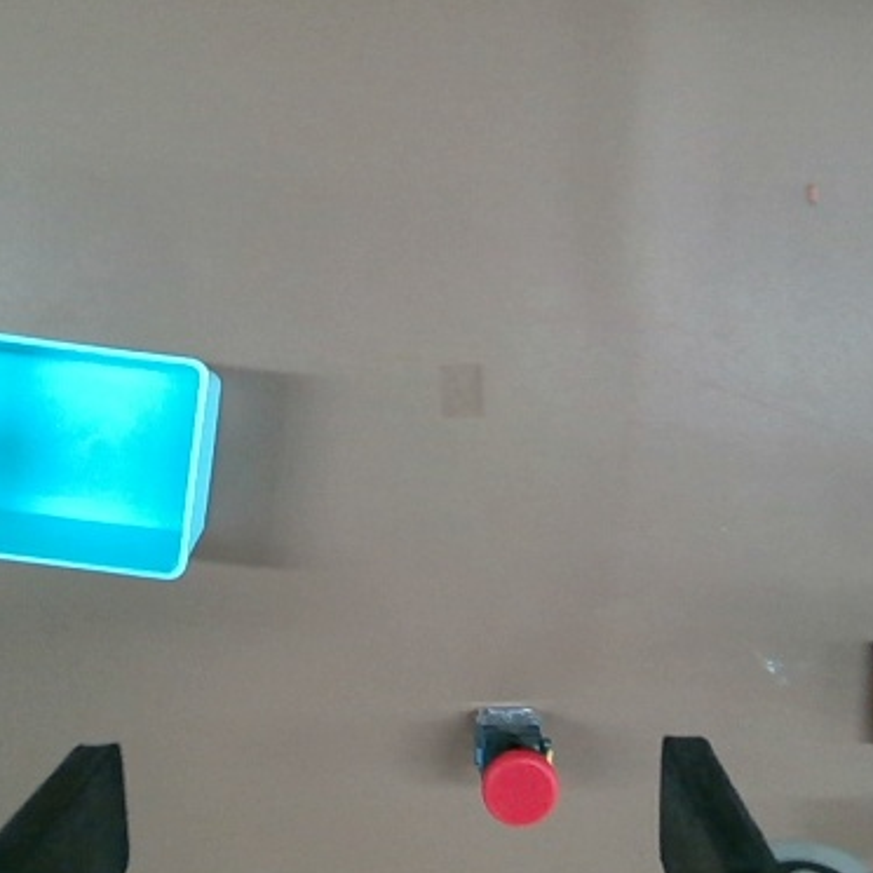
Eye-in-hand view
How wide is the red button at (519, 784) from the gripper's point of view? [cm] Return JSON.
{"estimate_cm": 4.0}
